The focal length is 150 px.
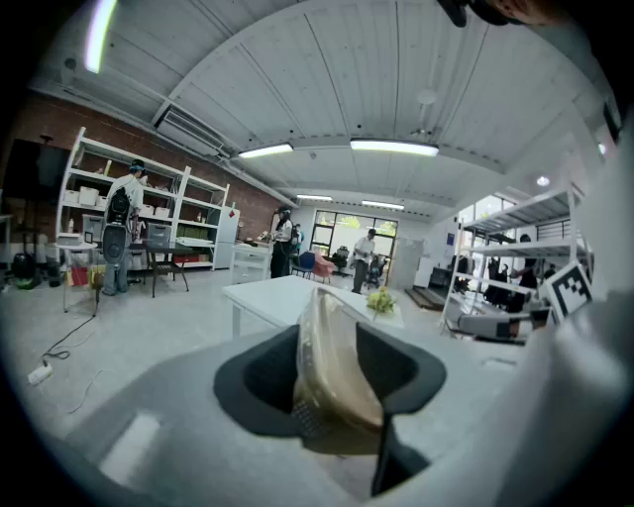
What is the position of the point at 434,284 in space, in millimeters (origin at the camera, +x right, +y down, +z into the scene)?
(3921, 1104, 4435)

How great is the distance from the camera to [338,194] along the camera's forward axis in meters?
4.468

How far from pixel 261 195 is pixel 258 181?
673 millimetres

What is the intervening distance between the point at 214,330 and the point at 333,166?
3.556m

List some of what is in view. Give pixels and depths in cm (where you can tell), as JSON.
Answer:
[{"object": "table", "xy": [281, 296], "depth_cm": 70.3}, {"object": "container", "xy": [332, 372]}]

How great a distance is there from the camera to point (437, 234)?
14.604ft

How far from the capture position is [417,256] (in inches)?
179.37

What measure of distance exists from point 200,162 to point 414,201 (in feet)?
17.776

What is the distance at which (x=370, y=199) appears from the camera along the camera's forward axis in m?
4.262

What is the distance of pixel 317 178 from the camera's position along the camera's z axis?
3.845 meters

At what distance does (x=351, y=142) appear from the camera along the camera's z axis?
67.03 inches

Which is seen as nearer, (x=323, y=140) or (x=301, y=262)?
(x=323, y=140)

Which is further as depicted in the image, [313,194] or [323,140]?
[313,194]

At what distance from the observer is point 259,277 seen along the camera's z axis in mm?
3189

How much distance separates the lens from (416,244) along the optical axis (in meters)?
4.576

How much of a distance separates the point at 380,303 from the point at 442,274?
17.700 ft

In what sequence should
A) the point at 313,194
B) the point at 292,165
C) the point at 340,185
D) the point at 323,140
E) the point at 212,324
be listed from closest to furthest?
the point at 212,324 < the point at 323,140 < the point at 292,165 < the point at 340,185 < the point at 313,194

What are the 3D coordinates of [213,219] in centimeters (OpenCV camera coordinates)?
(-244.0, -76.4, 290.8)
